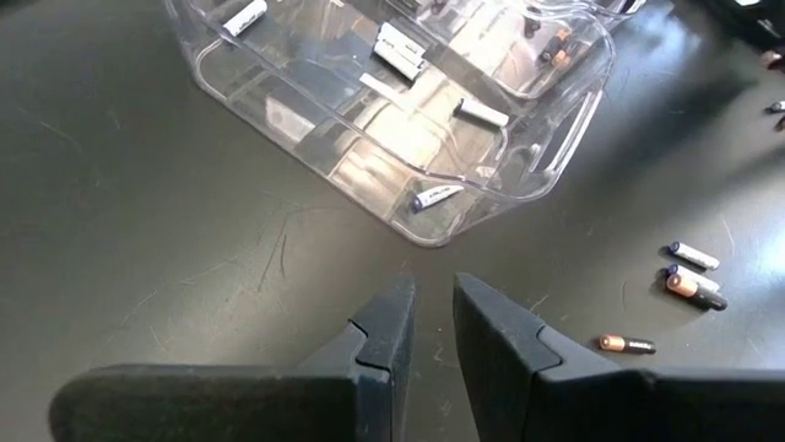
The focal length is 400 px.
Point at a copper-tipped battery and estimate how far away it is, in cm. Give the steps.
Position in the image: (707, 300)
Opposite edges: (667, 279), (724, 308)
Apparent size = √((724 - 667)² + (308 - 279)²) = 64 px
Actual size ≈ 5.2 cm
Distance from the camera = focal length × actual size / apparent size = 400 × 5.2 / 64 = 32.5 cm
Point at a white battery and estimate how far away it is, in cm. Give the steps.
Position in the image: (470, 106)
Opposite edges: (460, 103), (507, 122)
Apparent size = √((507 - 460)² + (122 - 103)²) = 51 px
Actual size ≈ 4.3 cm
Distance from the camera = focal length × actual size / apparent size = 400 × 4.3 / 51 = 33.7 cm
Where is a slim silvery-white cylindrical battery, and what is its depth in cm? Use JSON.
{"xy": [677, 269], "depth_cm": 31.8}
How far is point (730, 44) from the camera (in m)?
0.486
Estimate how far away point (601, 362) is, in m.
0.061
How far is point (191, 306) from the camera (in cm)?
22.4
